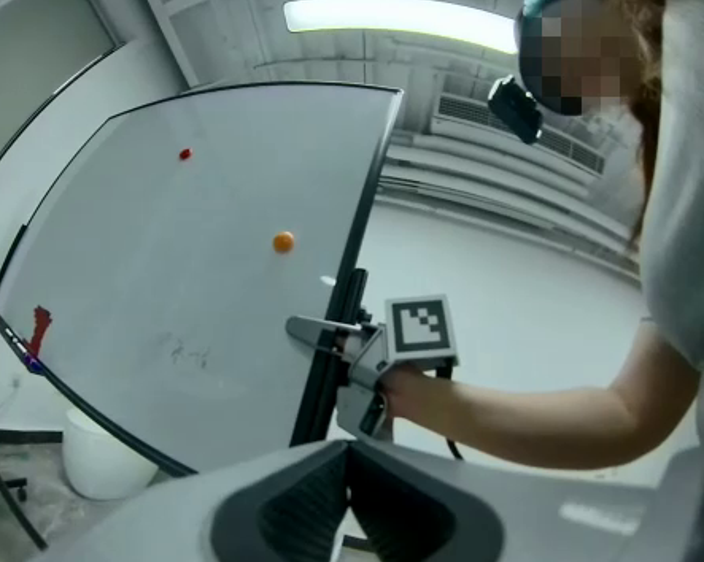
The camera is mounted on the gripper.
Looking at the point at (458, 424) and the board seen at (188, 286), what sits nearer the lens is the point at (458, 424).
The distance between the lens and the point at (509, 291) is 159.5cm.
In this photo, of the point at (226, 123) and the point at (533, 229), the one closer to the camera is the point at (226, 123).
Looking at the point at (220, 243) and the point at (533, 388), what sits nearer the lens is the point at (220, 243).
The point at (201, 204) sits 37.5cm from the camera.
